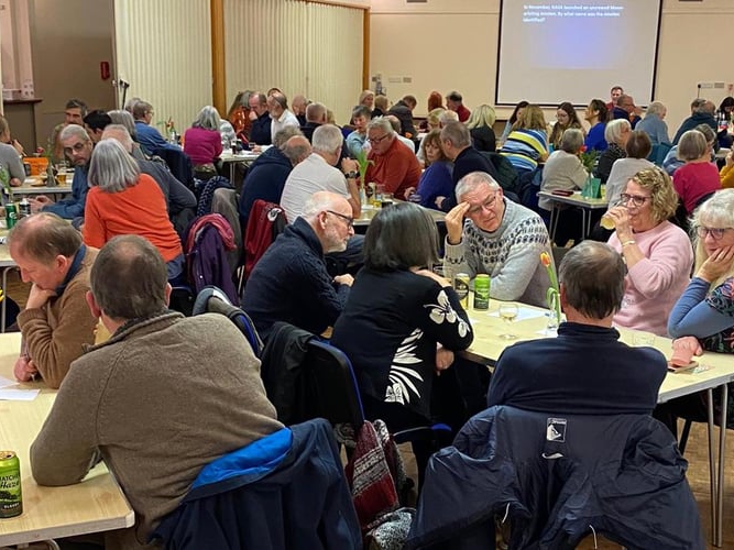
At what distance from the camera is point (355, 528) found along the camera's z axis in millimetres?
2186

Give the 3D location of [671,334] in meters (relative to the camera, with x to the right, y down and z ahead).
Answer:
(1.09, 0.21, 3.06)

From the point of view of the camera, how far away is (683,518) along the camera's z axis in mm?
2103

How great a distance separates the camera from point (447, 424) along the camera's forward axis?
3221 mm

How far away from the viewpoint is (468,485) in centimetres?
217

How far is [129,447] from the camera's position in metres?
1.94

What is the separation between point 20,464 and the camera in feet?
6.70

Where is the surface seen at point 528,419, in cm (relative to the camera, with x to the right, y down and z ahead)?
(41, 37, 218)

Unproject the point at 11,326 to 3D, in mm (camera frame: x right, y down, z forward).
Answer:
(-1844, 265, 4452)

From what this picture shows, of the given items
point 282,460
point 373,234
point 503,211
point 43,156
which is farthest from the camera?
point 43,156

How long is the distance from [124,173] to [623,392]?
3.10 m

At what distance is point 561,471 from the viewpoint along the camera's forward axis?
2169 millimetres

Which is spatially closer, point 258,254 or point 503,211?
point 503,211

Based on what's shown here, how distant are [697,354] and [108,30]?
10261 mm

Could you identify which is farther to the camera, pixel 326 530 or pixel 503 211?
pixel 503 211

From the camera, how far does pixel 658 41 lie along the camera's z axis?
13.3 m

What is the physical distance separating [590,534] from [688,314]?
3.70 ft

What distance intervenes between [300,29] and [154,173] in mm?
8115

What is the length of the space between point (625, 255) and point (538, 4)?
11125 mm

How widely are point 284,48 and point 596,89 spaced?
502 centimetres

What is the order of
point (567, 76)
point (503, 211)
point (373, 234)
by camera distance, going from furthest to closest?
point (567, 76)
point (503, 211)
point (373, 234)

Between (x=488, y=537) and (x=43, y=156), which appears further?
(x=43, y=156)

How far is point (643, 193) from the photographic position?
354cm
